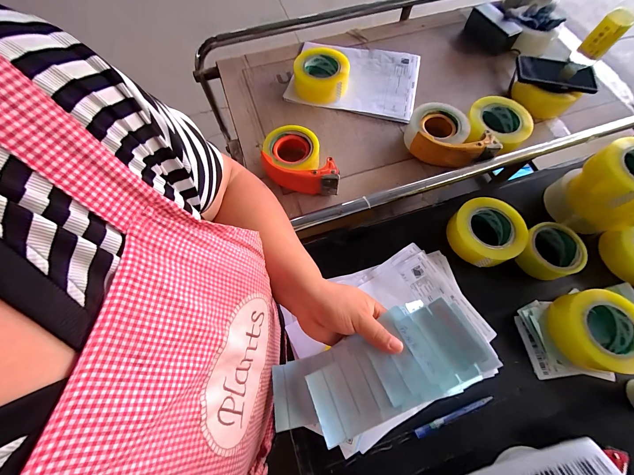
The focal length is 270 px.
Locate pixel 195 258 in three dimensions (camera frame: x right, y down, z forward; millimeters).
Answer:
(-102, 17, 225)

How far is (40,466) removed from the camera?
0.131m

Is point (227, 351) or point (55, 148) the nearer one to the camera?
point (55, 148)

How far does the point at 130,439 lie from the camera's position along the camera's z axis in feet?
0.528

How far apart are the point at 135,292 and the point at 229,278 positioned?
8.1 centimetres

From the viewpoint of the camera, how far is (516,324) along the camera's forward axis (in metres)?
0.465

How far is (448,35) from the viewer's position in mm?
747

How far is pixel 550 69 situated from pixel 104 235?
90.6 cm

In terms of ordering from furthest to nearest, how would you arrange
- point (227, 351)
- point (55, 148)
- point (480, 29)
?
point (480, 29) → point (227, 351) → point (55, 148)

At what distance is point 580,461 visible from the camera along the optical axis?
167 mm

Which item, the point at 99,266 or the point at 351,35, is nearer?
the point at 99,266

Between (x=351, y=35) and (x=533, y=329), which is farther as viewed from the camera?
(x=351, y=35)

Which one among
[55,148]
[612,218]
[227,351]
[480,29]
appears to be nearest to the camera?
[55,148]

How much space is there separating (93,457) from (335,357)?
0.227 metres

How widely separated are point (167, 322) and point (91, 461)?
0.255ft

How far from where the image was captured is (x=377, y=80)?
64.8cm

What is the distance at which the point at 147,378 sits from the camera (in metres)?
0.175

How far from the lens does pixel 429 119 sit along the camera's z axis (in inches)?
22.01

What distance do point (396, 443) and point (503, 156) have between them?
538 mm

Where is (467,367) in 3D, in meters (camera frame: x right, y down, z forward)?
(0.155, 0.135, 0.276)

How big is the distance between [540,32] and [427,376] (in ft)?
2.913

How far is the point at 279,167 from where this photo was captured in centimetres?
48.9

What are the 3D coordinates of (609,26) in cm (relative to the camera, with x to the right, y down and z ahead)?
(66.1, -47.7, 60.3)
